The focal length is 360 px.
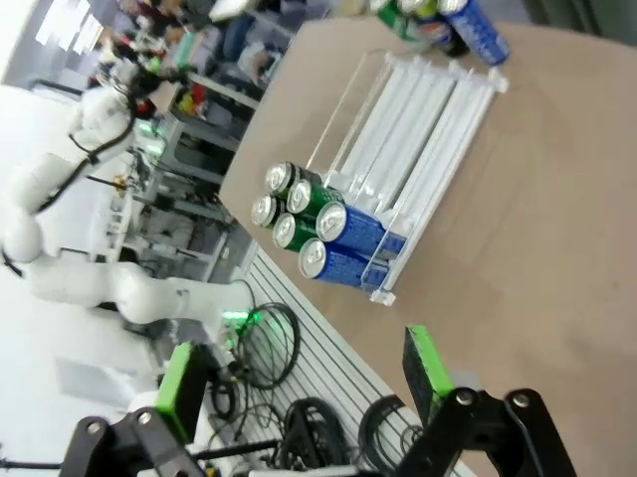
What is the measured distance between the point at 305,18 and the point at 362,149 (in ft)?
9.202

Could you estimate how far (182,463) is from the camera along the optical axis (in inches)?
2.92

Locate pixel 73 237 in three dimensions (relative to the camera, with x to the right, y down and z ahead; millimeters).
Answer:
(-2060, -84, 2549)

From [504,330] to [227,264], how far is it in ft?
8.204

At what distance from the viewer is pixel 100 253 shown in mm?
2200

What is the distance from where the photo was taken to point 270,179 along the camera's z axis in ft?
1.856

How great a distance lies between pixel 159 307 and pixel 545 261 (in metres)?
0.824

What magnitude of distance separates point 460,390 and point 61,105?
4229 millimetres

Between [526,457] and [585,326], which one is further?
[585,326]

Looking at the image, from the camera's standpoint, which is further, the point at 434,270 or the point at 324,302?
the point at 324,302

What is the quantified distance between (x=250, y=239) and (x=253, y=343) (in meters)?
1.627

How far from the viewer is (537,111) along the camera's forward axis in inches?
15.77

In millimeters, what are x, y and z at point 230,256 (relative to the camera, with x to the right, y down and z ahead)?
(-676, 75, 2707)

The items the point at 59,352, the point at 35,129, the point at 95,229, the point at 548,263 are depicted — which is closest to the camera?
the point at 548,263

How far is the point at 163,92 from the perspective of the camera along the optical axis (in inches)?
87.39

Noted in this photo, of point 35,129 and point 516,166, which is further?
point 35,129

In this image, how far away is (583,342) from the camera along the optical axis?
1.034ft

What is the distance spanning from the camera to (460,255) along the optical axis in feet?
1.499

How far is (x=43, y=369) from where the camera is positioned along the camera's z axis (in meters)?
2.210

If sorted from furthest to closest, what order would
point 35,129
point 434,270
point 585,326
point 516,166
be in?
1. point 35,129
2. point 434,270
3. point 516,166
4. point 585,326

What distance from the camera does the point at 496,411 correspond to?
0.300 feet

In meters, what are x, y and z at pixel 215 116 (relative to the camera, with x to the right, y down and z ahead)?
(-1.044, -1.312, 3.390)

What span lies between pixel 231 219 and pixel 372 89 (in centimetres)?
228.5
